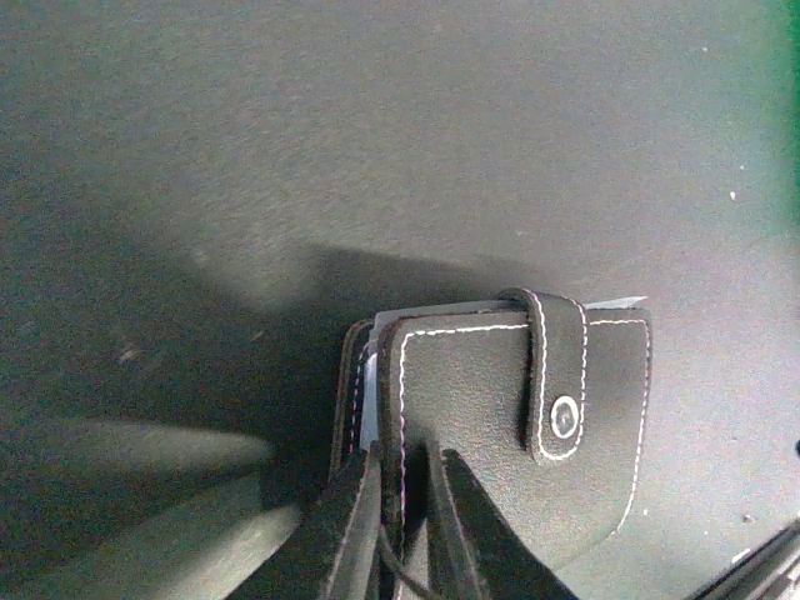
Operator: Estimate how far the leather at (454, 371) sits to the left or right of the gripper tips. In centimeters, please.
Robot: right 0.9 cm
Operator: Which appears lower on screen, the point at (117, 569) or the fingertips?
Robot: the point at (117, 569)
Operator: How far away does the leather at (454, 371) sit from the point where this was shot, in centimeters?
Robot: approximately 9.4 cm
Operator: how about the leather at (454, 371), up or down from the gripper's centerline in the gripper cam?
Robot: up
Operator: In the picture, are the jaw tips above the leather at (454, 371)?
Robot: no
